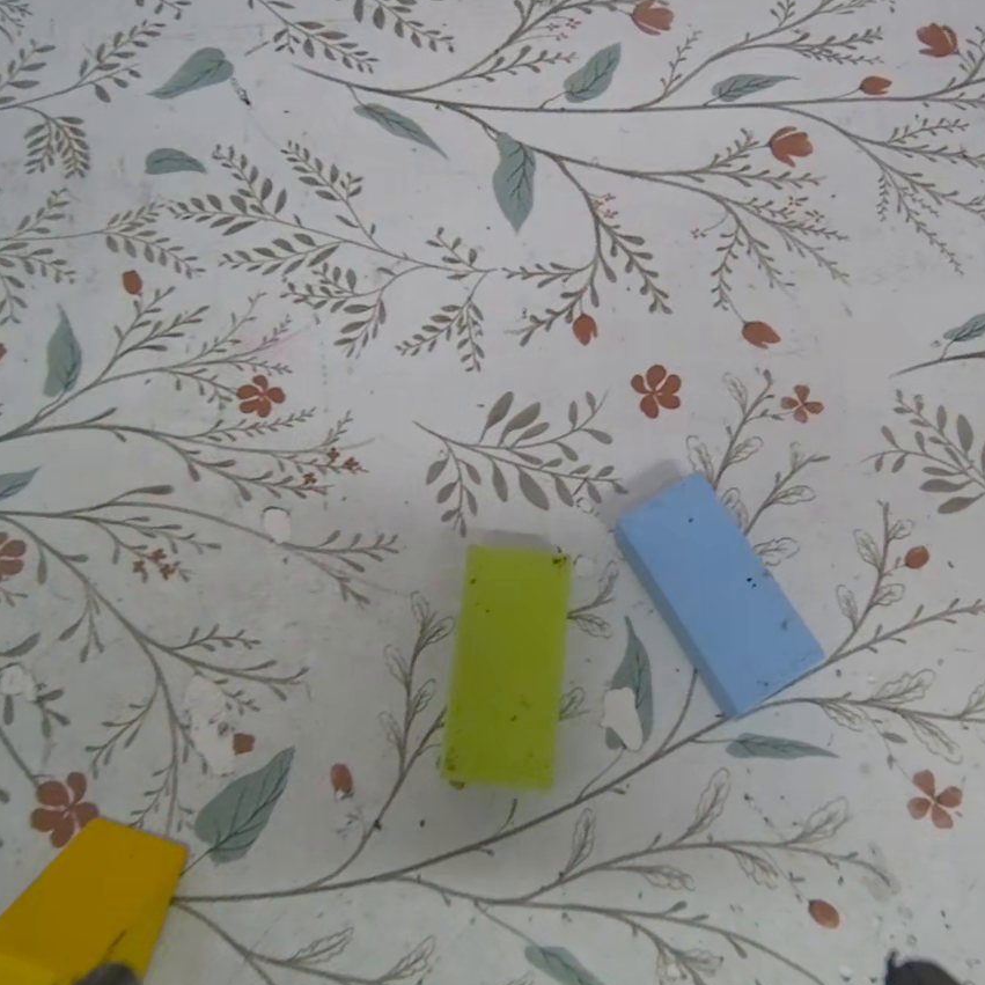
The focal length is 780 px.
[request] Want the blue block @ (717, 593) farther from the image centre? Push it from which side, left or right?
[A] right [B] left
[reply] B
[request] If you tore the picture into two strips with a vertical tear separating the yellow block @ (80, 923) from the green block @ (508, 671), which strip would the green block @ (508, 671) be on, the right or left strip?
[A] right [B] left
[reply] A
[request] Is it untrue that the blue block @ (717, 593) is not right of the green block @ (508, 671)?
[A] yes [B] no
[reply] A
